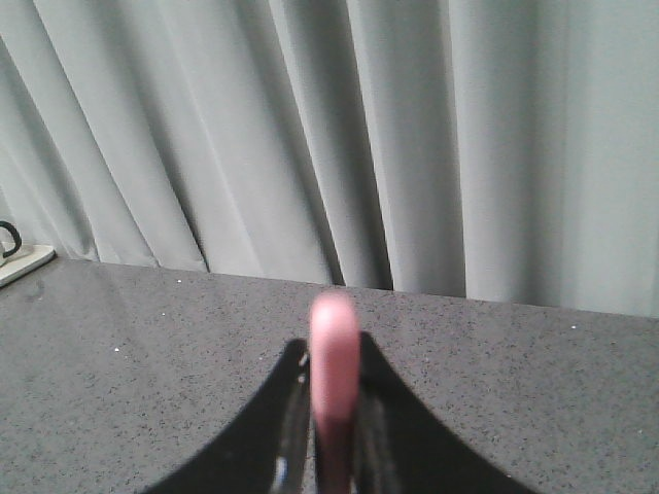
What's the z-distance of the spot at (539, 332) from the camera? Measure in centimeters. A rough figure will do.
46 centimetres.
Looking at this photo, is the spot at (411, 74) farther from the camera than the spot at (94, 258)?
No.
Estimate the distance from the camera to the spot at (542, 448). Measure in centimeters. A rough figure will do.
35 centimetres.
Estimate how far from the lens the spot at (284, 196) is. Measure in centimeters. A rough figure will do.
58 centimetres.
